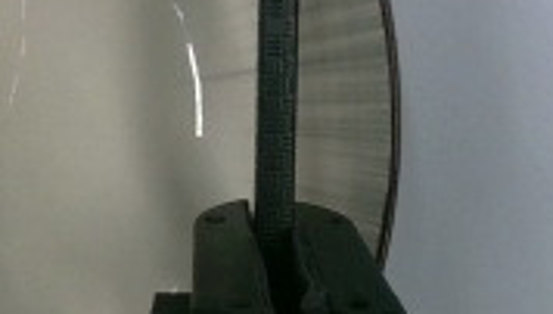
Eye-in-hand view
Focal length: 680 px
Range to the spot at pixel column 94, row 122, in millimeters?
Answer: Roughly 113 millimeters
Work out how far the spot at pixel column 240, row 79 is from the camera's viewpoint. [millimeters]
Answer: Roughly 113 millimeters
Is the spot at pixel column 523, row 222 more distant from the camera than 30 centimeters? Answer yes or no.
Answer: No
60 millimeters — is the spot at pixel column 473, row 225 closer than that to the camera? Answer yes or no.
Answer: No
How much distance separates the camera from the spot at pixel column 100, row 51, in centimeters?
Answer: Roughly 11.1 centimeters
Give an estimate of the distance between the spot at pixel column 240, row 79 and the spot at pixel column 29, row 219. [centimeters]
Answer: Roughly 4.3 centimeters
